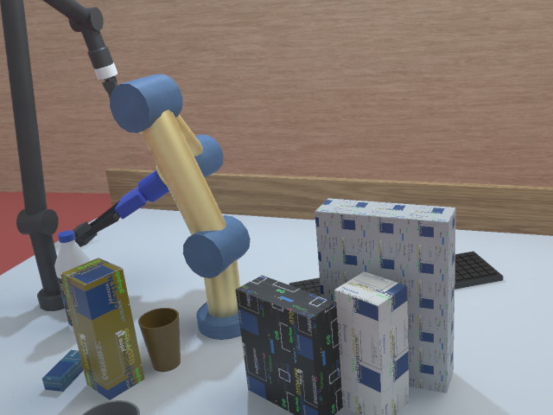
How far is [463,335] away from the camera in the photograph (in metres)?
1.108

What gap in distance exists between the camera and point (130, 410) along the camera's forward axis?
0.898 m

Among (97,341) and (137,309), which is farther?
(137,309)

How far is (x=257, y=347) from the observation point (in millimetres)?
967

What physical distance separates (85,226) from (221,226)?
35.6 centimetres

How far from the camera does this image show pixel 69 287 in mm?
1001

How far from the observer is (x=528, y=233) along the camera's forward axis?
148.0cm

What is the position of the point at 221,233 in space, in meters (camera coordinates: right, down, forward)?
(-0.099, 0.048, 1.128)

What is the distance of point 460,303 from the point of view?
1.212 m

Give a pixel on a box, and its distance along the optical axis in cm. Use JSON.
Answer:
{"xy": [403, 259], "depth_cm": 91.3}

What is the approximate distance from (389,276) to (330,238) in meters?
0.107

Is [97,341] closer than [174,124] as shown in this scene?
Yes

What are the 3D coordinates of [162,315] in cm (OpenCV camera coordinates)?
(-20.3, 19.2, 111.9)

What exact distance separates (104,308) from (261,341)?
0.842ft

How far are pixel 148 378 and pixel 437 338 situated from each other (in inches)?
19.69

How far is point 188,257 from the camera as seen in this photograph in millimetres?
1144

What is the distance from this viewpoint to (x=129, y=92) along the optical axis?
1.073 metres

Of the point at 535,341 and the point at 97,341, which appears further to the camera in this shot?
the point at 535,341
